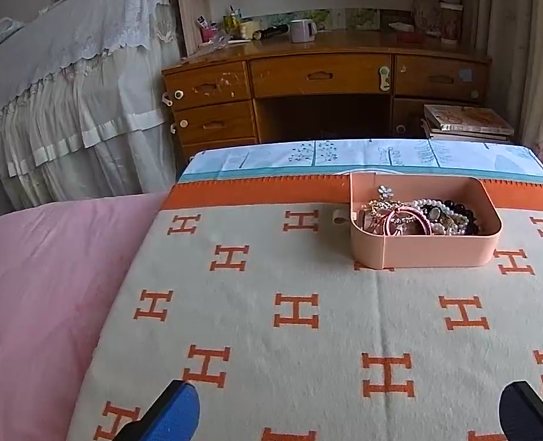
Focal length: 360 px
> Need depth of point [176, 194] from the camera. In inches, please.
I'd estimate 23.1in.
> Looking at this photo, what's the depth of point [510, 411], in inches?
About 3.1in.
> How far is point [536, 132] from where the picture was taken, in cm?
I'd estimate 70.8cm.
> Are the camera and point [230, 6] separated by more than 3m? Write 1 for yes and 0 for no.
0
